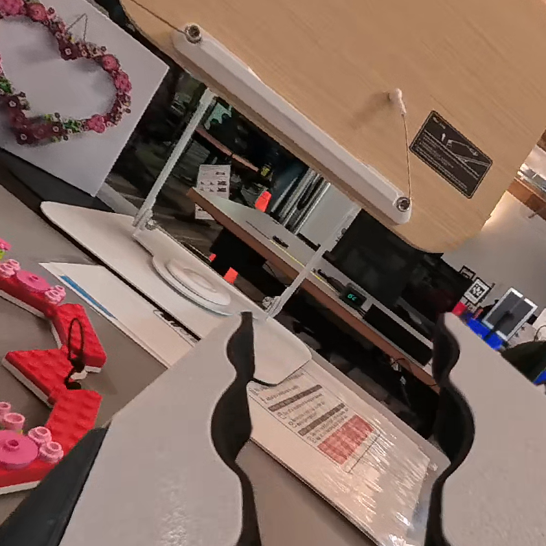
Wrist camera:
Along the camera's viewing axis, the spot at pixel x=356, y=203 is 17.3 in out.
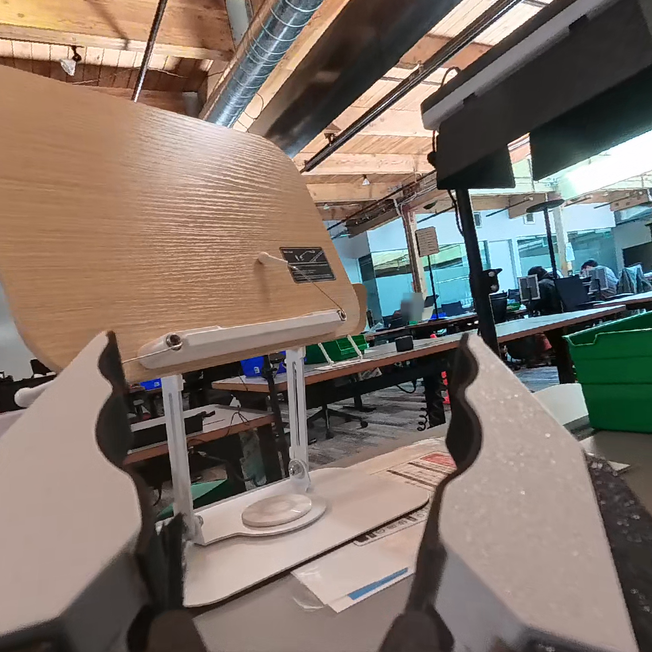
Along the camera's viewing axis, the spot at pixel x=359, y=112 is 209.7 in out.
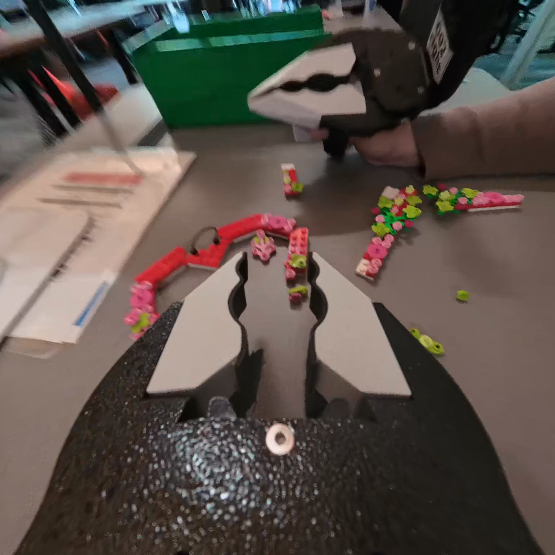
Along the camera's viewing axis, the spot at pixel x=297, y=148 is 13.1 in out.
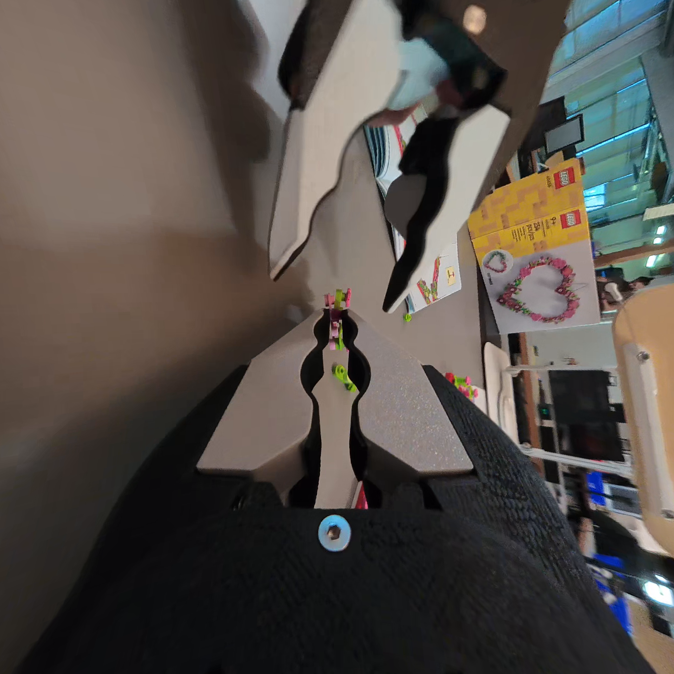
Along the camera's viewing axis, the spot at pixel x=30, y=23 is 3.6 in out.
